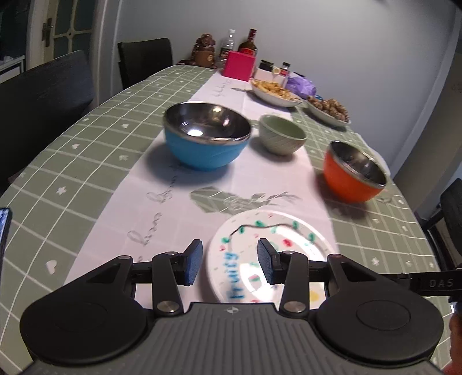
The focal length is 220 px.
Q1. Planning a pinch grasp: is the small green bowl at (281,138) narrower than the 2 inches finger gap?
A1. no

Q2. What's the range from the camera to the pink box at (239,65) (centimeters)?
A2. approximately 80.1 centimeters

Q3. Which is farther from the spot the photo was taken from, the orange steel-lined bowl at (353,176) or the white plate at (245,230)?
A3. the orange steel-lined bowl

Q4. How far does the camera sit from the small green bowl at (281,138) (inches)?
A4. approximately 14.1 inches

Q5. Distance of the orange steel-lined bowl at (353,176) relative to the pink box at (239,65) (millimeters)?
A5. approximately 742 millimeters

